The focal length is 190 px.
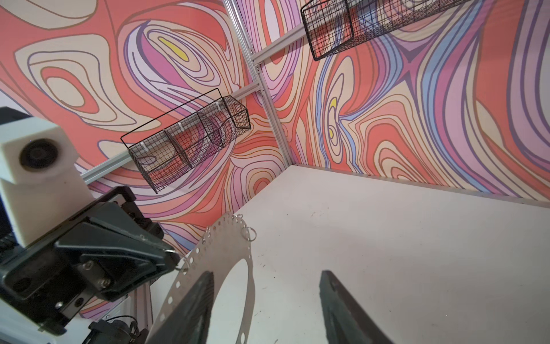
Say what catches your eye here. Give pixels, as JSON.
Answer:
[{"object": "keyring", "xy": [249, 240]}]

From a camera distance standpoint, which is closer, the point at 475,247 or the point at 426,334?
the point at 426,334

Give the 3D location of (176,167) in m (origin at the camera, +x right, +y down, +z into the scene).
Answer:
(-0.307, -0.014, 0.673)

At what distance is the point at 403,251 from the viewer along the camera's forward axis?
0.39 m

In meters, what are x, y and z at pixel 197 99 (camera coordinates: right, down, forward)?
(-0.243, -0.248, 0.706)

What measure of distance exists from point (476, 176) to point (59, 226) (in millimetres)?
711

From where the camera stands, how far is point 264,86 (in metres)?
0.82

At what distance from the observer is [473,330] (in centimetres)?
26.8

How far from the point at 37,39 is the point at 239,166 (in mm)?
650

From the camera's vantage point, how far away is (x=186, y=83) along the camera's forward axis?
26.78 inches

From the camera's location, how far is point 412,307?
0.31 meters

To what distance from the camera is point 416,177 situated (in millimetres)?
543

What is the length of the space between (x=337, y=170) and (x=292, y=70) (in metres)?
0.39

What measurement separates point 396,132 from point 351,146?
14.8 centimetres

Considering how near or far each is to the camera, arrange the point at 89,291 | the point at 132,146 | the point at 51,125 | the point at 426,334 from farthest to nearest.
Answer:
the point at 132,146 > the point at 426,334 > the point at 89,291 > the point at 51,125

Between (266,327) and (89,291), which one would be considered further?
(266,327)

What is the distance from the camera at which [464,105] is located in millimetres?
399

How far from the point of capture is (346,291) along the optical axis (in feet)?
0.25
